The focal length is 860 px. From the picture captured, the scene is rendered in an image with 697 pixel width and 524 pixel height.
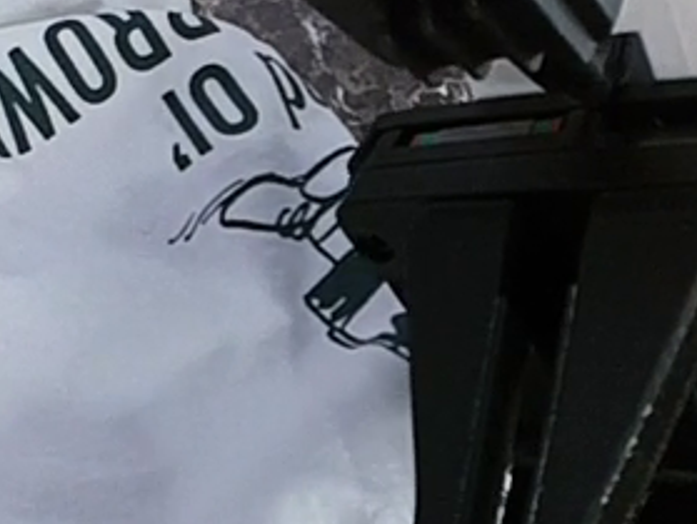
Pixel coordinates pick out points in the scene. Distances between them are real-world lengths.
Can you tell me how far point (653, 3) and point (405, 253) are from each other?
0.059m

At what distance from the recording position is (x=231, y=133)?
24.6cm

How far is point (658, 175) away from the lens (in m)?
0.116

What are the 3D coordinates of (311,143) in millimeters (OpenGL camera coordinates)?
(-11, 36, -256)

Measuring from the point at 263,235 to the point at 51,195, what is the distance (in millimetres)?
61

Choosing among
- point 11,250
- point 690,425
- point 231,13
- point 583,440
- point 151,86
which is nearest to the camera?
point 583,440

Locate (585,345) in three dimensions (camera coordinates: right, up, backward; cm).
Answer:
(3.1, -1.1, -11.0)

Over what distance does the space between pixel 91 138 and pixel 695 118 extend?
0.173 metres

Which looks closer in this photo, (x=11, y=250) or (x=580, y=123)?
(x=580, y=123)

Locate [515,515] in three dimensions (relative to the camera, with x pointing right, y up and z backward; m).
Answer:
(0.023, -0.035, -0.114)

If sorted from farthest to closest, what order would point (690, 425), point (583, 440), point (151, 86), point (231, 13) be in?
point (231, 13), point (151, 86), point (690, 425), point (583, 440)

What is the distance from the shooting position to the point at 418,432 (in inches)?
4.64

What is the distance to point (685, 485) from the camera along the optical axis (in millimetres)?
132

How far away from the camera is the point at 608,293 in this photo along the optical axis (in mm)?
111

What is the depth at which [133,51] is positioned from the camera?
0.832 ft

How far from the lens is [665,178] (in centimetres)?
11.5

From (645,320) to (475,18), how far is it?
0.144 ft

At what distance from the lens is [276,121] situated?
0.833 ft

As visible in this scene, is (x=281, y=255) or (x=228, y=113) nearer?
(x=281, y=255)

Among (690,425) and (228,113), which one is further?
(228,113)

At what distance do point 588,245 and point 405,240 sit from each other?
0.038 m

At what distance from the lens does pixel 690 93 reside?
124mm

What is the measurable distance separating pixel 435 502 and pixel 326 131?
0.556 ft
